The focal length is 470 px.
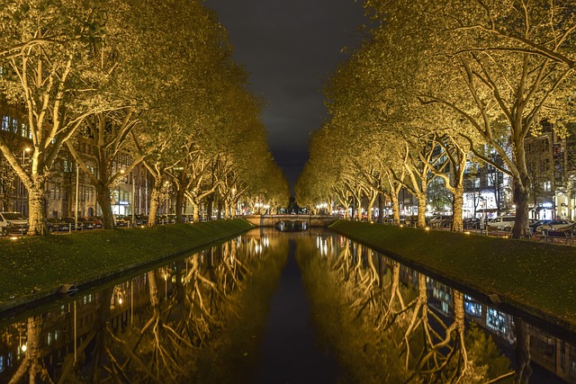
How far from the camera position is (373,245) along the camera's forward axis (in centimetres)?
4769

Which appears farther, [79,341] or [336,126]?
[336,126]

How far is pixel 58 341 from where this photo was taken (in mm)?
11969

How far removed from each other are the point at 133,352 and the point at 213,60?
106 feet

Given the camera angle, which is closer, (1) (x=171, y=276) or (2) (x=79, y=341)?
(2) (x=79, y=341)

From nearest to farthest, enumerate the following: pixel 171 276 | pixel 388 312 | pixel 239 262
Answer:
pixel 388 312, pixel 171 276, pixel 239 262

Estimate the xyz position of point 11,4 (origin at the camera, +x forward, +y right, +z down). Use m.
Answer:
(15.60, -9.25, -6.26)

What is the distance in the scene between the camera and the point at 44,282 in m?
18.7

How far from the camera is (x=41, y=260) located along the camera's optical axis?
2058 cm

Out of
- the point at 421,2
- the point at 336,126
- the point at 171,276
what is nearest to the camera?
the point at 421,2

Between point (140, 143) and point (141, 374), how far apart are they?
38796 mm

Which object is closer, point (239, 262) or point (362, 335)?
point (362, 335)

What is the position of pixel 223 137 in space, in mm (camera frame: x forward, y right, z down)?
(43875, -6048, -5160)

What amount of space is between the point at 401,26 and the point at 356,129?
48.1 feet

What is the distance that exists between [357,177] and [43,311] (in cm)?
4944

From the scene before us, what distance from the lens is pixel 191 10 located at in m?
30.2

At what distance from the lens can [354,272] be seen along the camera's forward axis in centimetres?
2656

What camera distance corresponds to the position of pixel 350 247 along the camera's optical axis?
4750 cm

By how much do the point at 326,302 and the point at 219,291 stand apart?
4860mm

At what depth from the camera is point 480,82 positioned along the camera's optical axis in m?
26.1

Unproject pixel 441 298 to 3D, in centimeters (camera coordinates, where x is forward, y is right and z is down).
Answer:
(1852, 609, 421)

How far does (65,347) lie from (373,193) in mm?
63865

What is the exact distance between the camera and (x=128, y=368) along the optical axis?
388 inches
